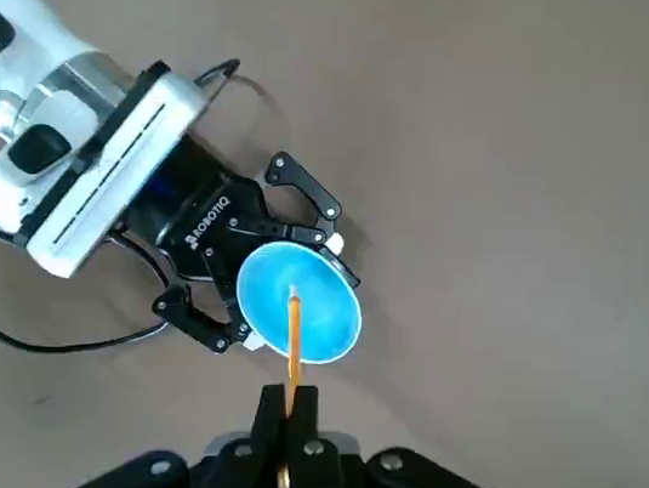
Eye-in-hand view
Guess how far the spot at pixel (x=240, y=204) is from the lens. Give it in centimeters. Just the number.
30.7
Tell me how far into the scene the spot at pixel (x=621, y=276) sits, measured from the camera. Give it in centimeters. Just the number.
35.9
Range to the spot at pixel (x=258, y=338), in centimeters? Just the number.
31.0
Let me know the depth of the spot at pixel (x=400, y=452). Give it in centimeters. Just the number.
10.4
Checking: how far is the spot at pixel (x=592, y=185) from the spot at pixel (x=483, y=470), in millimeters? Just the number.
238
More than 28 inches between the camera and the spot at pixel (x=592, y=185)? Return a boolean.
false
